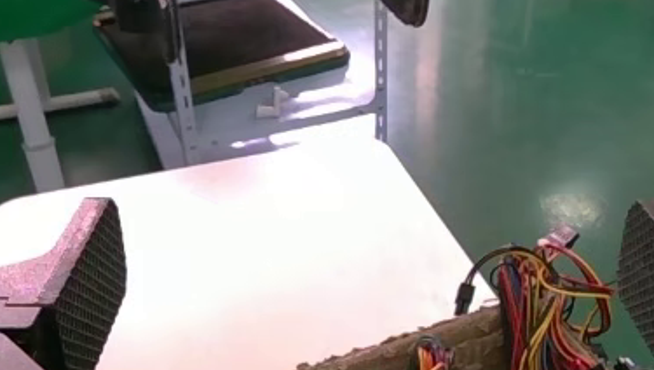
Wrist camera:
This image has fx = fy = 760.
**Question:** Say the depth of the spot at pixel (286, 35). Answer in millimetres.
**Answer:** 2020

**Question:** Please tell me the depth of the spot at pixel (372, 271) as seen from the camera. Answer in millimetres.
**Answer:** 921

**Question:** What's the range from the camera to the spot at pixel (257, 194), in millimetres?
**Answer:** 1058

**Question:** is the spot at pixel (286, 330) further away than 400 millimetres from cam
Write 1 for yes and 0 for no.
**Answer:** 1

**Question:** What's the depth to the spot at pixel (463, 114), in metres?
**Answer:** 2.489

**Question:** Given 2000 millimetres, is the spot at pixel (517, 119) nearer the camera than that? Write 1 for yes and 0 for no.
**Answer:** 0

